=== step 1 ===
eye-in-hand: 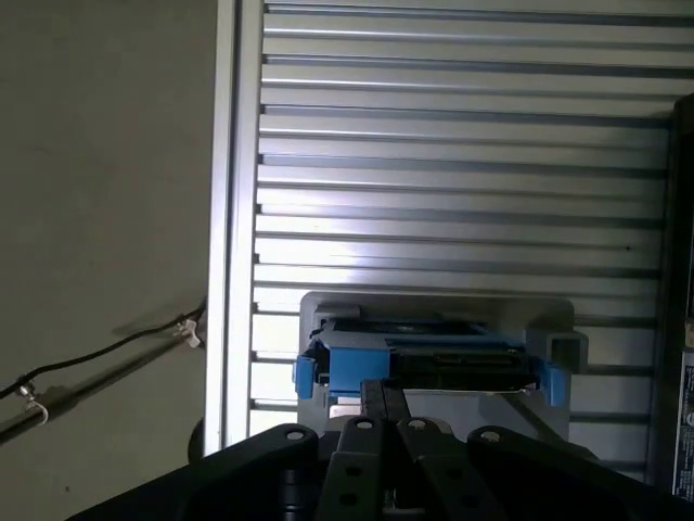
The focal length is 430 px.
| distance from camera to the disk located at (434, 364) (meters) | 0.200 |
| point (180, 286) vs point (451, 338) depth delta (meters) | 0.908 |
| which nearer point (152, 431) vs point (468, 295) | point (468, 295) |
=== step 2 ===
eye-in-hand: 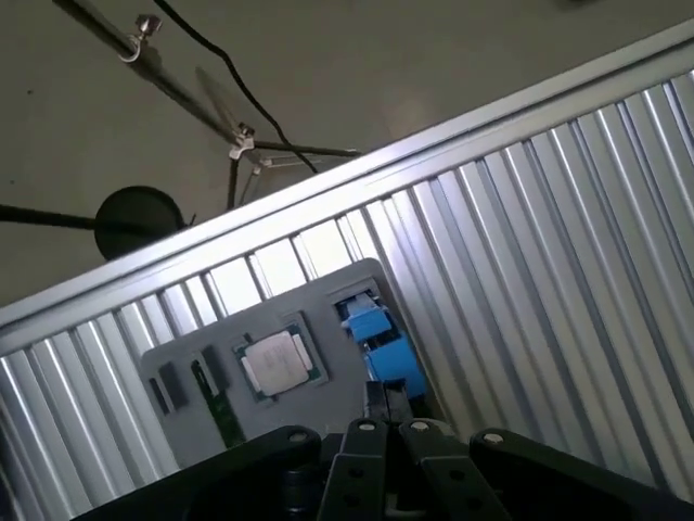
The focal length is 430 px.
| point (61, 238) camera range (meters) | 1.155 |
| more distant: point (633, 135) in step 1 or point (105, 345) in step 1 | point (105, 345) in step 1 |
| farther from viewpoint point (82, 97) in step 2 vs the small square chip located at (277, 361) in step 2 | point (82, 97) in step 2 |
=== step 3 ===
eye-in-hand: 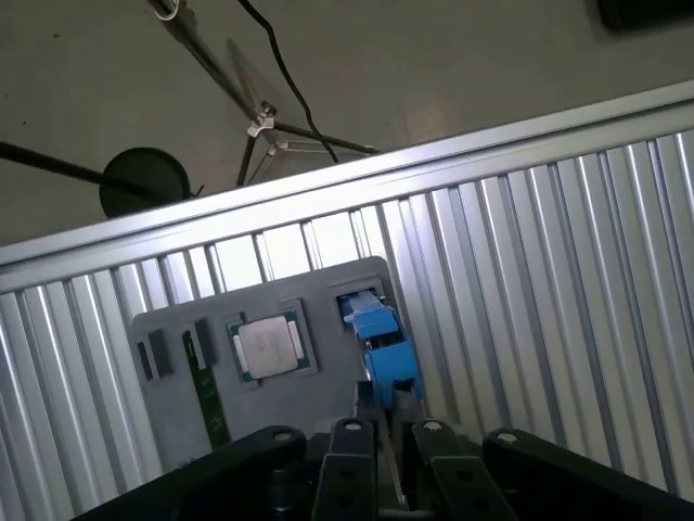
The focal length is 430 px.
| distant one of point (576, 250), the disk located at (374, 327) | point (576, 250) |
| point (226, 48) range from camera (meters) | 1.156 |
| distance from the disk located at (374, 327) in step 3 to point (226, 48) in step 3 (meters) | 1.193 |
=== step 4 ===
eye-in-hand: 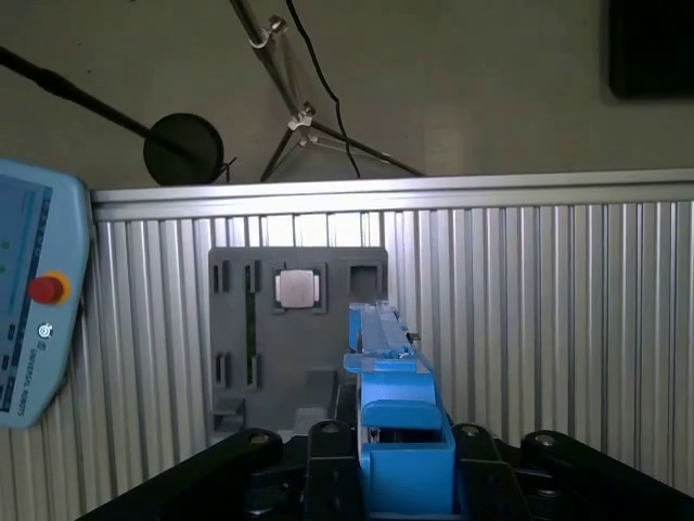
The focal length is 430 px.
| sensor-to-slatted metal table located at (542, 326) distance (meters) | 0.503 |
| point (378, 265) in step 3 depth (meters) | 0.340 |
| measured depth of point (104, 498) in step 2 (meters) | 0.340 |
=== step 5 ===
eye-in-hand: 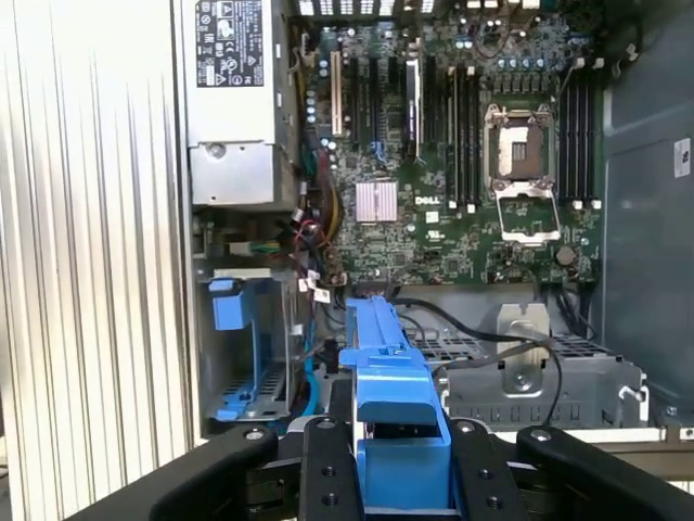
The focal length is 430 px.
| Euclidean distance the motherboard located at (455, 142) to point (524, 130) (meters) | 0.076 |
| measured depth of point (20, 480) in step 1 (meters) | 1.164 |
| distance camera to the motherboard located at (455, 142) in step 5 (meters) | 0.466 |
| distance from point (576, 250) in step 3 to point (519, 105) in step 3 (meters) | 0.936 |
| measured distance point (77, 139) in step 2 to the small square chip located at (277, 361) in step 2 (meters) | 1.156 |
